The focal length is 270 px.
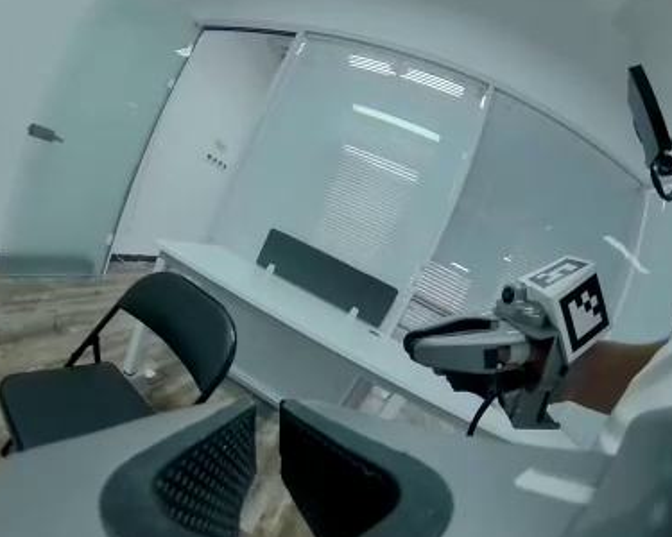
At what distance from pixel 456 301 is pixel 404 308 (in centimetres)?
28.9

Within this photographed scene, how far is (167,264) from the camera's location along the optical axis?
104.7 centimetres

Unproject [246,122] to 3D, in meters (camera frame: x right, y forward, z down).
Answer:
(-1.128, 3.259, -2.003)

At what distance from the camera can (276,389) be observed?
5.262 feet

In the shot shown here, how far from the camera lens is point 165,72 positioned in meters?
1.557

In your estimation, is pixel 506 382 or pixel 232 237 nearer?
pixel 506 382

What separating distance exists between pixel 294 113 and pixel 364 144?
1.595 ft

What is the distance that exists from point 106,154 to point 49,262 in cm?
92.6

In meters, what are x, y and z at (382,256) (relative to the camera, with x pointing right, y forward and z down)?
(0.256, 1.521, -0.064)

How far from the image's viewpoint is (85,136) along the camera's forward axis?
1.201m

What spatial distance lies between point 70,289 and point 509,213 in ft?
9.532

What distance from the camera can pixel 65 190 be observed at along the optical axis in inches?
47.74

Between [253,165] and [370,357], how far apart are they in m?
1.307

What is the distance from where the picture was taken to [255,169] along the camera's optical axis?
5.206 feet

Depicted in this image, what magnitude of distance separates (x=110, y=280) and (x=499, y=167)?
9.725 feet

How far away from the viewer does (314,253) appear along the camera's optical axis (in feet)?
5.033

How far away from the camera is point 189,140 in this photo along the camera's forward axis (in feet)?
8.076

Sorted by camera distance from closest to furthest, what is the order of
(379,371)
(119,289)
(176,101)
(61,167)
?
(379,371), (61,167), (119,289), (176,101)

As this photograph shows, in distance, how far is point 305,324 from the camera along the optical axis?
0.997 meters

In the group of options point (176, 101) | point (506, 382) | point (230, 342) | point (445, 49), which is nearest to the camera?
point (506, 382)

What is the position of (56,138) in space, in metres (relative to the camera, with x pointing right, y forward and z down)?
(-1.681, 1.017, -0.857)

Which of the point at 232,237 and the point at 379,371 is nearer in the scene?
the point at 379,371

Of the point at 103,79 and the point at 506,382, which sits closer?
the point at 506,382
